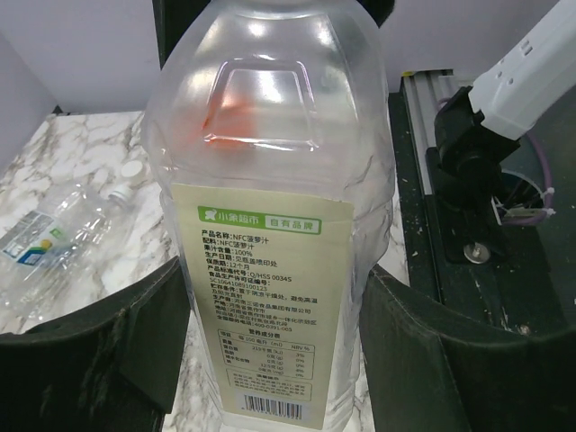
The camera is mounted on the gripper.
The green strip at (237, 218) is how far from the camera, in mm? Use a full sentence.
The depth of the green strip at (237, 218) is 99 millimeters.

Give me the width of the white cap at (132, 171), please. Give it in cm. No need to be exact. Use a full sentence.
The estimated width of the white cap at (132, 171) is 4 centimeters.

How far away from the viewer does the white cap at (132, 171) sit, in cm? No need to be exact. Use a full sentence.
The estimated depth of the white cap at (132, 171) from the camera is 59 centimeters.

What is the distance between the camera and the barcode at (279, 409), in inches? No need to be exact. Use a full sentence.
The depth of the barcode at (279, 409) is 6 inches.

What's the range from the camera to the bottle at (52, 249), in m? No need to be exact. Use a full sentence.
The bottle at (52, 249) lies at roughly 0.48 meters from the camera.

